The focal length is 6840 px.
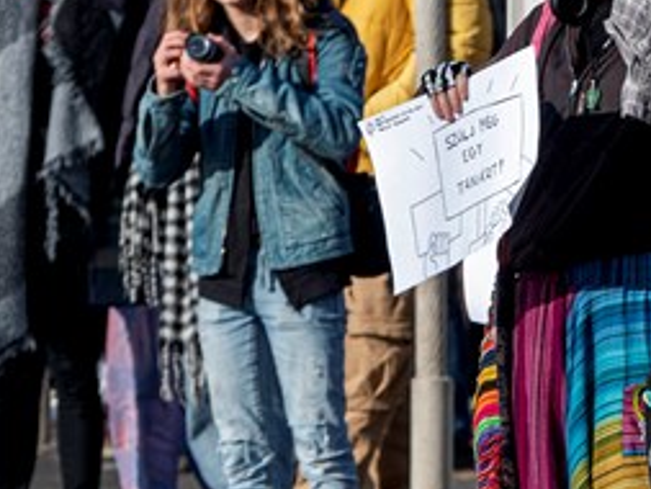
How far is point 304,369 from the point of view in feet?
46.4

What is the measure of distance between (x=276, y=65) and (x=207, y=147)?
0.33 metres

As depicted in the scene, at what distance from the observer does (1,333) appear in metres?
16.3

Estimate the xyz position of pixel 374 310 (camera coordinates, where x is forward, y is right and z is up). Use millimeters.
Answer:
(16799, 120, -161)

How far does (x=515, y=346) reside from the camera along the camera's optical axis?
11964 mm

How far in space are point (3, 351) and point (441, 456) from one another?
1.47m

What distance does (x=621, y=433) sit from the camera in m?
11.6

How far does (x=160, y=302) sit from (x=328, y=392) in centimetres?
85

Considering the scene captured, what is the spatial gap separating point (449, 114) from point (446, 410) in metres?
2.96

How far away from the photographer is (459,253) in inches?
490

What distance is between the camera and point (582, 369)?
11691 millimetres

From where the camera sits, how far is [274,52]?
1416cm

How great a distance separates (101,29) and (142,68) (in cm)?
134

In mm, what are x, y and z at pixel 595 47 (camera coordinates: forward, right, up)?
(12046, 476, 347)

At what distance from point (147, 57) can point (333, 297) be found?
0.87 meters

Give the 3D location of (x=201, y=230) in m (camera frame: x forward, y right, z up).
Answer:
(14.26, -0.26, 0.03)

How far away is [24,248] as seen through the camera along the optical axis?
53.5 ft

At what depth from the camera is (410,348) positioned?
666 inches
